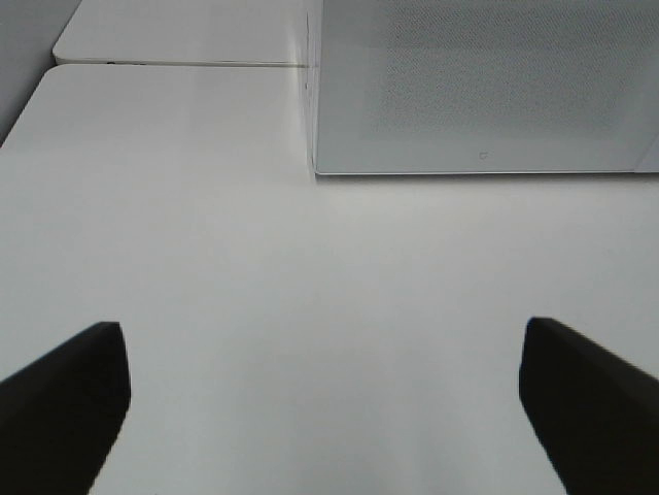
Query: How much farther off is pixel column 125, row 70 than the microwave at column 484, row 93?
A) 42.7 centimetres
B) 176.6 centimetres
C) 21.0 centimetres
D) 86.9 centimetres
Result: C)
Query: Depth estimate for the white table at column 207, row 228, please.
A) 46.1 centimetres
B) 75.5 centimetres
Result: A)
Query: depth of pixel column 180, row 138
A) 114.3 centimetres
B) 54.8 centimetres
C) 238.5 centimetres
Result: B)
Query: Camera distance of pixel column 585, row 333?
A) 39.2 centimetres
B) 27.7 centimetres
C) 19.6 centimetres
Result: A)
Query: Am I right that pixel column 66, row 349 is closer to the camera than pixel column 353, row 449, or not?
A) Yes
B) No
Result: A)
